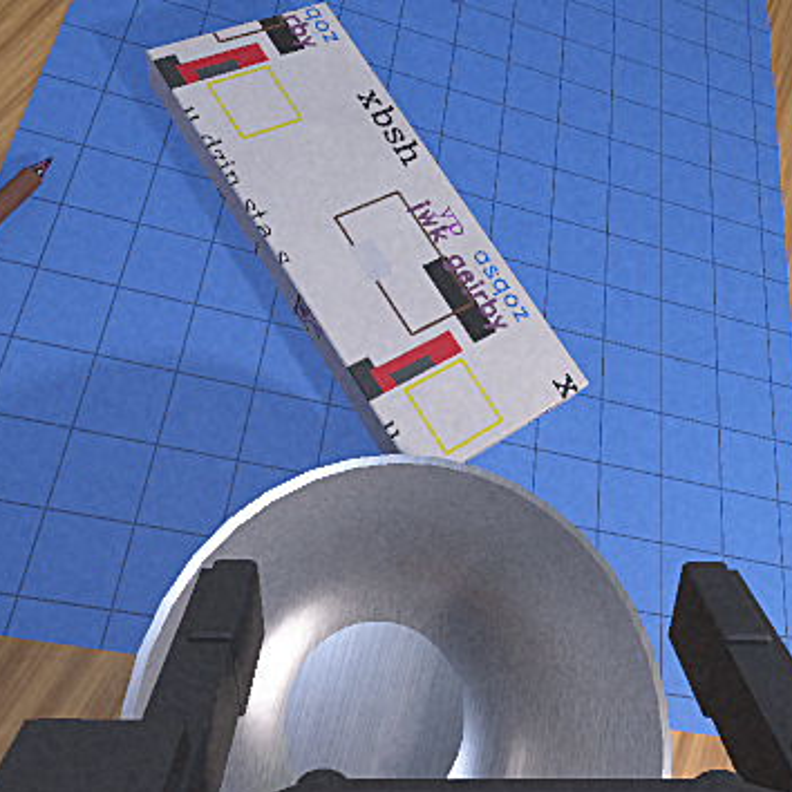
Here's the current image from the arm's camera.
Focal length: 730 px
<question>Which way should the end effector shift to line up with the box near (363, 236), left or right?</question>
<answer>left</answer>
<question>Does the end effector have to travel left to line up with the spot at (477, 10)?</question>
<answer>no</answer>
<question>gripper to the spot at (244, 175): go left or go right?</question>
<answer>left</answer>
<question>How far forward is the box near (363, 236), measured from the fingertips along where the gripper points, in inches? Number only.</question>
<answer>9.3</answer>
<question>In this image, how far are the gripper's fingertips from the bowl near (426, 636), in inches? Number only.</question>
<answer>7.3</answer>
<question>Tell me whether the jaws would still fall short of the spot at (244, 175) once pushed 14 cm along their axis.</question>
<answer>yes</answer>
